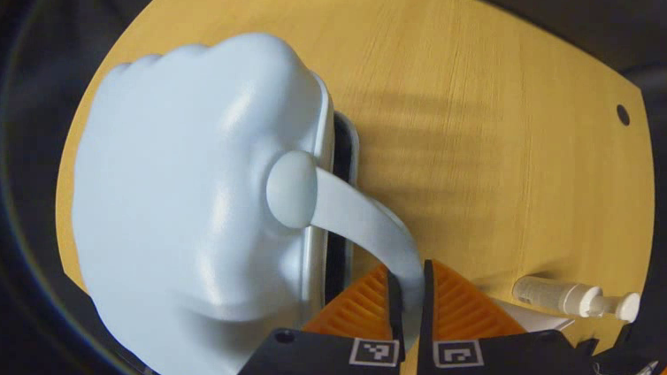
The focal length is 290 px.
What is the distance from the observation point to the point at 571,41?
1.255ft

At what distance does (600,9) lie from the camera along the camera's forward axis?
23.9 centimetres

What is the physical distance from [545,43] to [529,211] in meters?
0.427

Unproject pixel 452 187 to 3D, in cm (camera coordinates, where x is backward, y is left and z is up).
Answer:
(-36.3, -16.2, -0.2)

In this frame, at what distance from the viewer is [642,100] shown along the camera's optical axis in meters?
0.407

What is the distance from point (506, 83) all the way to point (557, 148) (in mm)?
166

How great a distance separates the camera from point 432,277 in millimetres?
127

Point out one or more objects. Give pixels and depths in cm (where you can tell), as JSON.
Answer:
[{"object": "pale blue hard-shell suitcase", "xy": [198, 205]}, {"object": "wooden table", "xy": [472, 117], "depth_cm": 38.1}, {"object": "white pump bottle", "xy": [570, 298]}]

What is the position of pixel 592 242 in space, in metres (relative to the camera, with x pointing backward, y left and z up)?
(-0.358, -0.463, -0.147)

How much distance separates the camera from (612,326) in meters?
0.343

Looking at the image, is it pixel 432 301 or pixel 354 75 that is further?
pixel 354 75

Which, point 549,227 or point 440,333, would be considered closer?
point 440,333

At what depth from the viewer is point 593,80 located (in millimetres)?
398

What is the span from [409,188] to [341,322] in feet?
0.934

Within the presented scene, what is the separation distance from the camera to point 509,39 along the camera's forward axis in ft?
1.306

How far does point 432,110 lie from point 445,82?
0.210 ft

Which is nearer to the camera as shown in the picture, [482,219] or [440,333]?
[440,333]

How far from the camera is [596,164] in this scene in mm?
375
